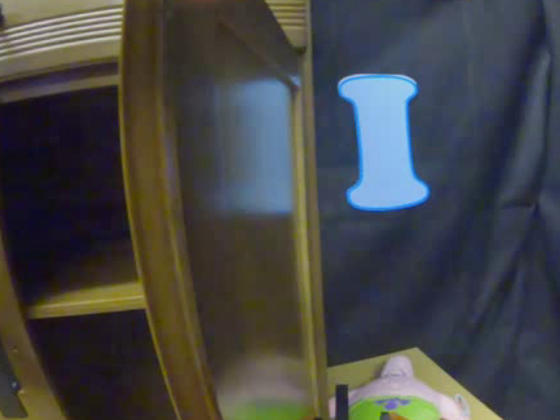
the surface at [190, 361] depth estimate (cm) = 13
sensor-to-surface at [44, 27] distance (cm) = 29
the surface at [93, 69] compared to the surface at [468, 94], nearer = surface at [93, 69]
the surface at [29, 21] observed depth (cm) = 28
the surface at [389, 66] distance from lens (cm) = 84
